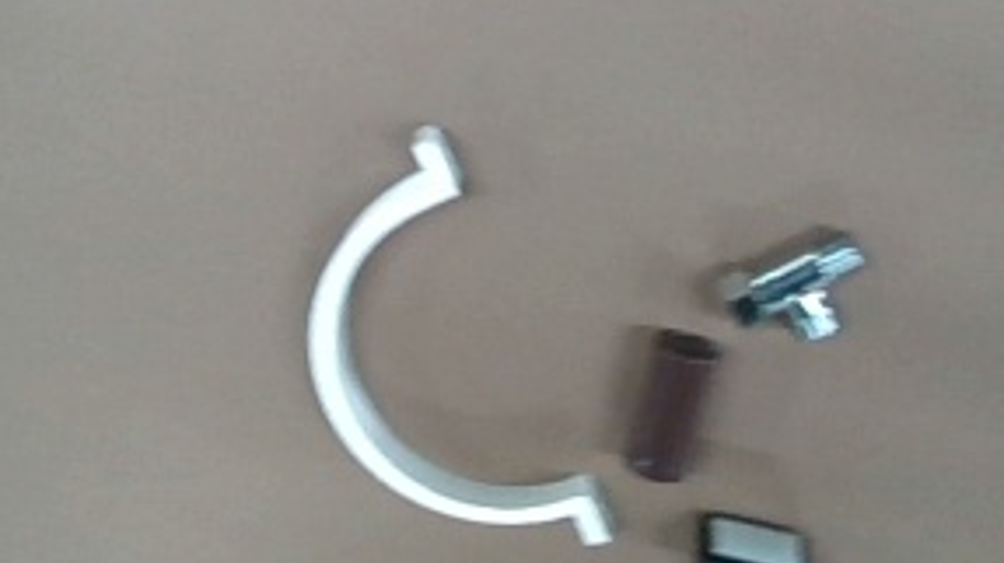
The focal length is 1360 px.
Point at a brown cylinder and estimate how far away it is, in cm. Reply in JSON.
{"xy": [680, 365], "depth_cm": 57.8}
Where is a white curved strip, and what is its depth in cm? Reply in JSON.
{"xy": [571, 498], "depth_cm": 60.3}
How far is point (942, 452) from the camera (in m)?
0.61
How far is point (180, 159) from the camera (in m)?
0.59
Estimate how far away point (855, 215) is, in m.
0.59
